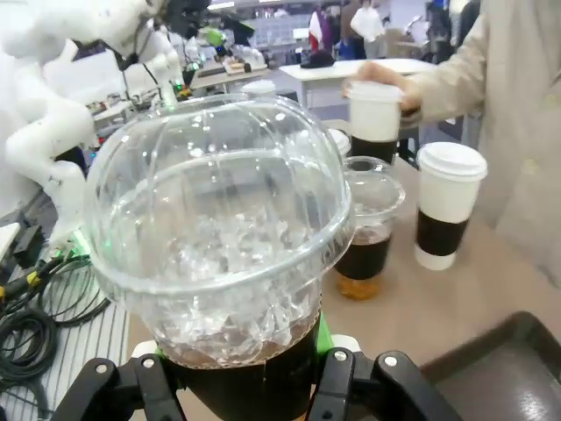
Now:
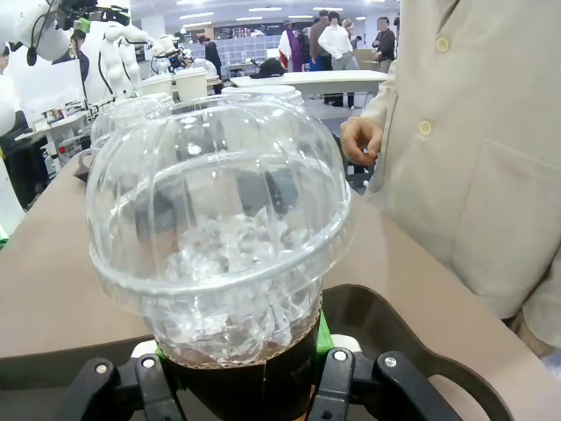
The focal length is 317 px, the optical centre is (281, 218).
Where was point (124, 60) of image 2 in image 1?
[162, 48]
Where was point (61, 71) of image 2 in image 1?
[101, 62]
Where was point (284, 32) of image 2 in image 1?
[313, 13]
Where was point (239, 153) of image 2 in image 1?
moved
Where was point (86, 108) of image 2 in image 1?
[127, 98]
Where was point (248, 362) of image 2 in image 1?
moved
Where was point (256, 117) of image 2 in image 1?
moved
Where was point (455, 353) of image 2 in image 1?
out of view
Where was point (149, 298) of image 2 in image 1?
on the gripper
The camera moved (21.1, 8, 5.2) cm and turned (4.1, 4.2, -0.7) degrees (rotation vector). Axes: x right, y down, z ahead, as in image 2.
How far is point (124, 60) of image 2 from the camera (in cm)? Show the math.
Match in image 1: (162, 48)
Lens distortion: too large to triangulate
Depth by eye ~ 224.8 cm
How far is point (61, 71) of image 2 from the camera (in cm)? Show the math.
Match in image 1: (101, 62)
Lens distortion: too large to triangulate
Depth by eye ~ 185.9 cm
